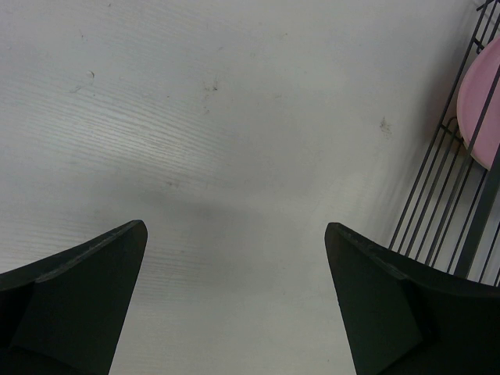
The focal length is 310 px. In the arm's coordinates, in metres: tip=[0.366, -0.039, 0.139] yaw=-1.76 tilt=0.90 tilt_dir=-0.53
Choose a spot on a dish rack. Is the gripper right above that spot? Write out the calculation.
Dish rack: at (447, 230)
Spot straight below the gripper: (186, 205)
Offset right in the image ≈ 0.326 m
Offset up in the image ≈ -0.041 m
Image right, in the arm's axes = (cos(yaw), sin(yaw)) = (cos(-1.76), sin(-1.76)) = (-0.188, -0.982)
Image up, in the arm's axes = (-sin(yaw), cos(yaw)) = (0.982, -0.188)
Move = offset right * image right + offset up * image up = 0.326 * (-0.188, -0.982) + (-0.041) * (0.982, -0.188) = (-0.102, -0.312) m
Target = tip + move = (0.366, -0.039) + (-0.102, -0.312) = (0.264, -0.351) m
Distance to move = sqrt((-0.102)^2 + (-0.312)^2) = 0.328 m
Lined up (within 0.02 m)? 0.328 >= 0.02, so no
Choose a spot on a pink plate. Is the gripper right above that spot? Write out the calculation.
Pink plate: at (478, 80)
Spot straight below the gripper: (186, 205)
Offset right in the image ≈ 0.315 m
Offset up in the image ≈ 0.133 m
Image right, in the arm's axes = (cos(yaw), sin(yaw)) = (cos(-1.76), sin(-1.76)) = (-0.188, -0.982)
Image up, in the arm's axes = (-sin(yaw), cos(yaw)) = (0.982, -0.188)
Move = offset right * image right + offset up * image up = 0.315 * (-0.188, -0.982) + 0.133 * (0.982, -0.188) = (0.071, -0.334) m
Target = tip + move = (0.366, -0.039) + (0.071, -0.334) = (0.437, -0.373) m
Distance to move = sqrt(0.071^2 + (-0.334)^2) = 0.341 m
Lined up (within 0.02 m)? 0.341 >= 0.02, so no
